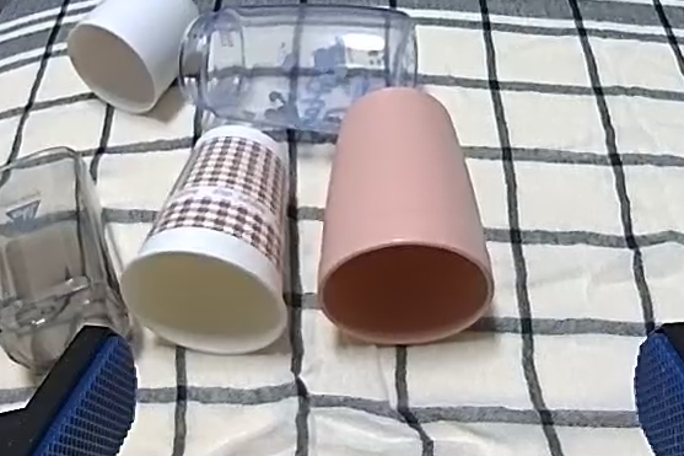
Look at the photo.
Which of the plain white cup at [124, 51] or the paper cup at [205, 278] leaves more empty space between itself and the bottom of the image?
the plain white cup
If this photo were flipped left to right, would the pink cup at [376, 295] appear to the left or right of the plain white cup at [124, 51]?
left
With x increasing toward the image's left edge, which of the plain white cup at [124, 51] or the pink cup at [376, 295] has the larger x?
the plain white cup
